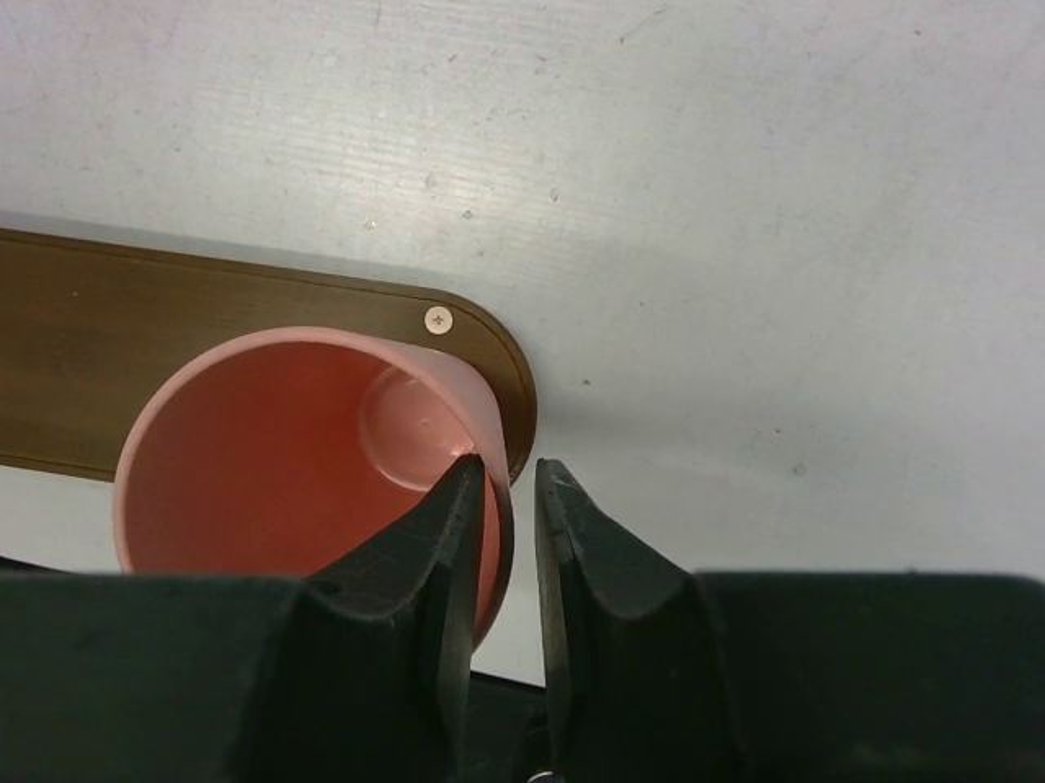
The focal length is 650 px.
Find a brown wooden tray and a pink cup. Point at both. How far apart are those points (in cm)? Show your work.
Brown wooden tray: pixel (100, 318), depth ≈ 26.6 cm
Pink cup: pixel (296, 439), depth ≈ 20.1 cm
Difference across the image ≈ 11.4 cm
Depth difference = 26.6 − 20.1 = 6.5 cm
Distance = √(difference across the image² + depth difference²) = √(11.4² + 6.5²) = 13.1 cm
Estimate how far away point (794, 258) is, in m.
0.272
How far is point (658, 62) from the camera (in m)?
0.264
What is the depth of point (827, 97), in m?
0.262
